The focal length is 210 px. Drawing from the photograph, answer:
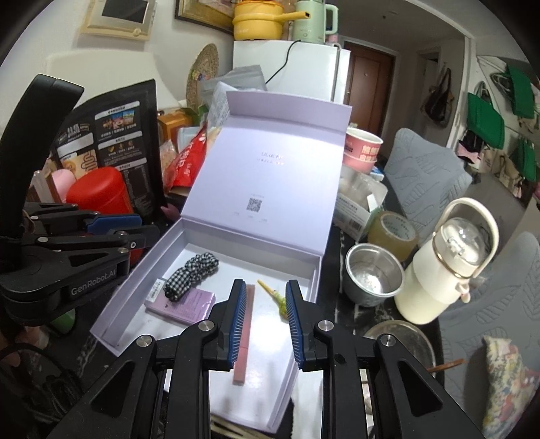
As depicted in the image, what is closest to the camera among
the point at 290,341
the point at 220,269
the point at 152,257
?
the point at 290,341

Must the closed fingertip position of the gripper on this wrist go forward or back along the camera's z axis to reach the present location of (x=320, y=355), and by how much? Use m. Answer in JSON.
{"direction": "back", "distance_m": 0.062}

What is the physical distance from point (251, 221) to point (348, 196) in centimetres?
20.3

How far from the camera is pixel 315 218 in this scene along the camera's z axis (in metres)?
0.28

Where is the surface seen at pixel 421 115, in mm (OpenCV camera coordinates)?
(1865, -1380, 1683)

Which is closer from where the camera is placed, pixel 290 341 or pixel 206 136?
pixel 290 341

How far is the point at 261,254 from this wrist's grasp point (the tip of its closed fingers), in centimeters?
17.2

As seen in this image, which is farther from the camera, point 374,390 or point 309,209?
point 309,209

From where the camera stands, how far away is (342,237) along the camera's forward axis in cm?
38.6

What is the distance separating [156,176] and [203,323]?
1.089 feet

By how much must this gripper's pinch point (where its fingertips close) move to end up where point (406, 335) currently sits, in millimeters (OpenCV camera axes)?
(124, 57, 7)

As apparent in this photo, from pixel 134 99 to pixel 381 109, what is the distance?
12.515 feet

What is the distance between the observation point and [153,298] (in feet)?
0.79

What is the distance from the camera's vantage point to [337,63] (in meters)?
0.61

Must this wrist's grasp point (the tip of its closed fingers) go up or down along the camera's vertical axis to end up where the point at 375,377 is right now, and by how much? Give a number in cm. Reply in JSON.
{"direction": "down", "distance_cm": 2.2}

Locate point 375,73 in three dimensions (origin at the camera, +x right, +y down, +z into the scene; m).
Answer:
(1.821, -2.599, 2.348)

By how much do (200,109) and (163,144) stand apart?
0.502 ft

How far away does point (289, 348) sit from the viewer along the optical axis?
8.80 inches

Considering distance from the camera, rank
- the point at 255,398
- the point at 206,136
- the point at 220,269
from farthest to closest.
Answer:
the point at 206,136 → the point at 220,269 → the point at 255,398

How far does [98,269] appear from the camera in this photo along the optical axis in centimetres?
7.4

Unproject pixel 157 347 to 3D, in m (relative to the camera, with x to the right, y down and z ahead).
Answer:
(-0.044, 0.048, 0.067)

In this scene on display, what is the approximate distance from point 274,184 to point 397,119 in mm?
3253

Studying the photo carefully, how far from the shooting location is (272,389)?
183mm

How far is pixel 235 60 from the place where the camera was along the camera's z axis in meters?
0.69

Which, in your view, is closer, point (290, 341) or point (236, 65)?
point (290, 341)

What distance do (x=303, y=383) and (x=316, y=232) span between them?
0.20m

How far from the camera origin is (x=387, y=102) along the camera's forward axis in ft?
8.31
